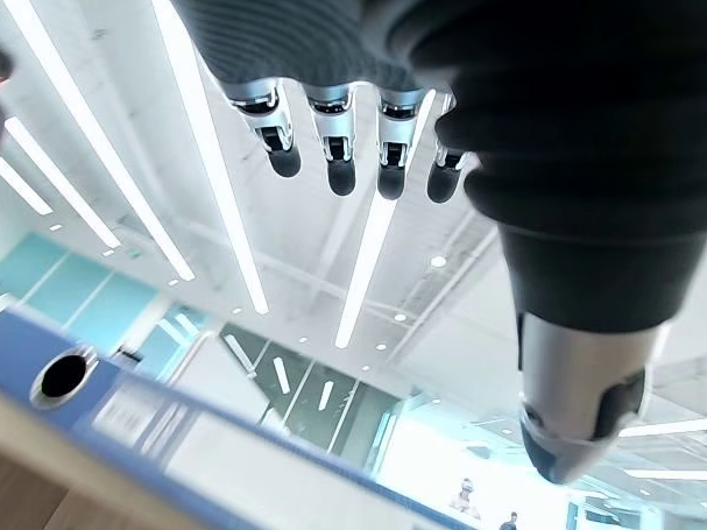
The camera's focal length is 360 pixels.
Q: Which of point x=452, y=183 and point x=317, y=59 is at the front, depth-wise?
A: Point x=317, y=59 is the nearer one.
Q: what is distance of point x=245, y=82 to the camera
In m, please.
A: Roughly 0.098 meters.
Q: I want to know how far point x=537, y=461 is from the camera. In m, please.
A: 0.095 meters, roughly.
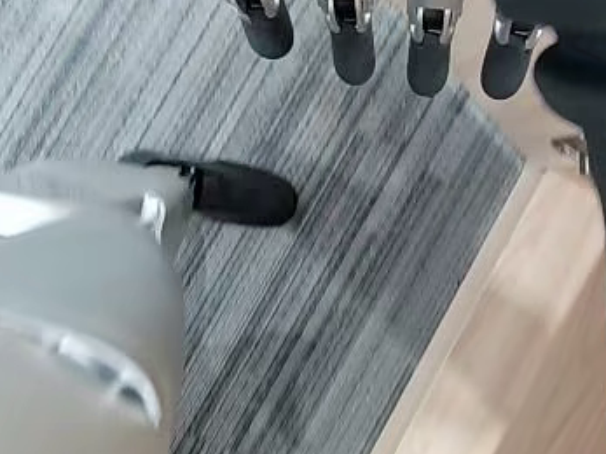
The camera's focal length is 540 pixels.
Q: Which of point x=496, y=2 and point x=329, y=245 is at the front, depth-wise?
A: Point x=496, y=2 is the nearer one.
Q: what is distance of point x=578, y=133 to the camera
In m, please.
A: Roughly 0.457 meters.
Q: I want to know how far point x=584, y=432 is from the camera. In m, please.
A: 0.597 meters, roughly.
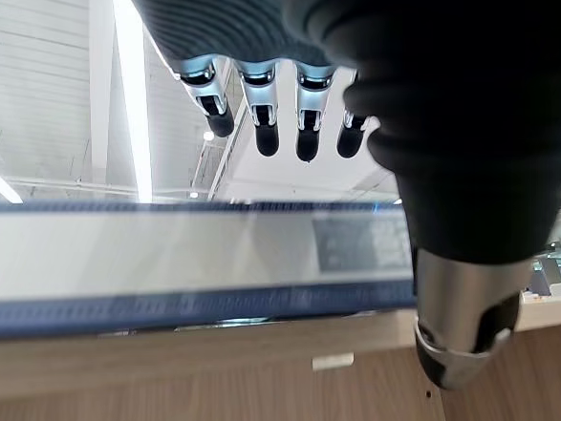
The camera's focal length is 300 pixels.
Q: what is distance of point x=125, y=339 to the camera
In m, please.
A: Roughly 0.112 meters.
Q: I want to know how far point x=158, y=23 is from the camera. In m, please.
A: 0.083 meters, roughly.
